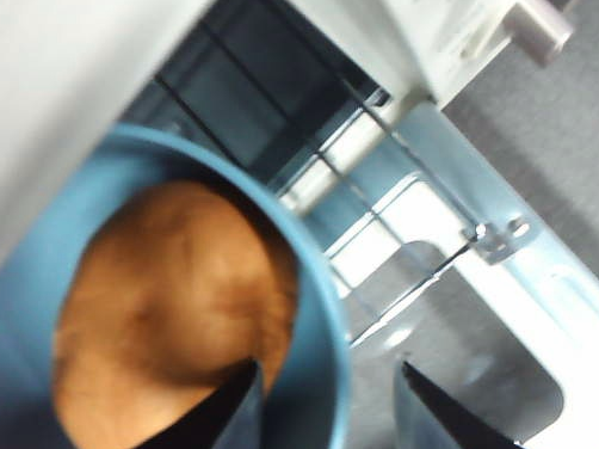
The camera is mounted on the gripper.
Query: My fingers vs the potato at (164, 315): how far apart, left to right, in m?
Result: Left 0.039 metres.
